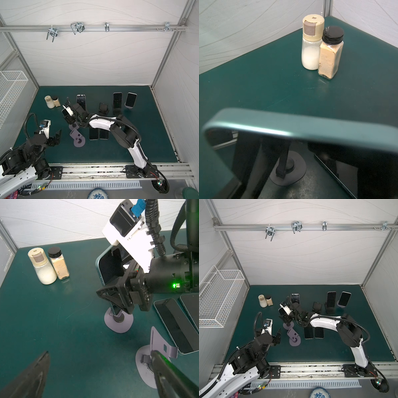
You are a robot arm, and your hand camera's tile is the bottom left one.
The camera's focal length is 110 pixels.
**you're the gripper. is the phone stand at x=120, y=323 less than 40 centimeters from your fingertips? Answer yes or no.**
Yes.

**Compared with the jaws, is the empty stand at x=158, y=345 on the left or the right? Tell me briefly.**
Confirmed: right.

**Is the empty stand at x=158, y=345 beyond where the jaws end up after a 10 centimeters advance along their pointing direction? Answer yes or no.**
No.

